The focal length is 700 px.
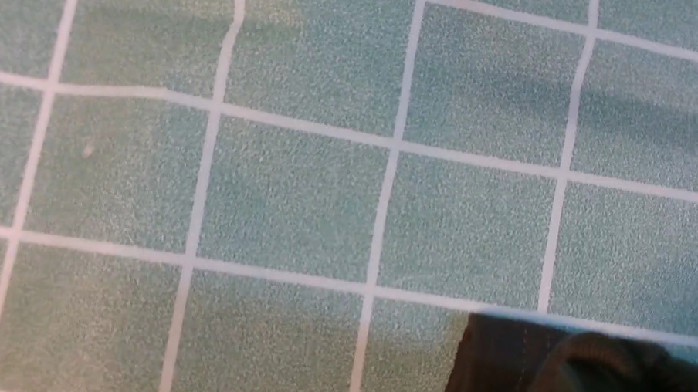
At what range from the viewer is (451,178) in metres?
0.173

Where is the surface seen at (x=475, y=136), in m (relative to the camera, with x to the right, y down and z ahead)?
(0.032, -0.015, 0.175)

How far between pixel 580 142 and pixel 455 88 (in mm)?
34

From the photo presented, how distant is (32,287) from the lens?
164mm

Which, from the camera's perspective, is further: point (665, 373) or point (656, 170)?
point (656, 170)

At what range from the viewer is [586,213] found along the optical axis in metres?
0.174

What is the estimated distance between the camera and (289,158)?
0.563 ft

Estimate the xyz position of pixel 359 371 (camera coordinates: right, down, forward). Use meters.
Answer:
(0.003, 0.042, 0.166)

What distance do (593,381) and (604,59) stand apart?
0.336 feet

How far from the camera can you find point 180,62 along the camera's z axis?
17.3 cm

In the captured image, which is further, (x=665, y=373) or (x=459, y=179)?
(x=459, y=179)

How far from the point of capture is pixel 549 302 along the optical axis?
171 mm

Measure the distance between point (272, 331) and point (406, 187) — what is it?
0.157ft

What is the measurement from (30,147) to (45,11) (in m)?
0.033

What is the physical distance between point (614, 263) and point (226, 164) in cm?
9.9

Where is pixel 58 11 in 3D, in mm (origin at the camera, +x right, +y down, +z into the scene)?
(-70, -45, 173)

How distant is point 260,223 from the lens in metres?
0.169

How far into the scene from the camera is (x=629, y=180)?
0.176 meters

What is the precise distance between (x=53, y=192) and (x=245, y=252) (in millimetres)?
47

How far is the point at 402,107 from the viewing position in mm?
175

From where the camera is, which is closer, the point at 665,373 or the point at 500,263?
the point at 665,373
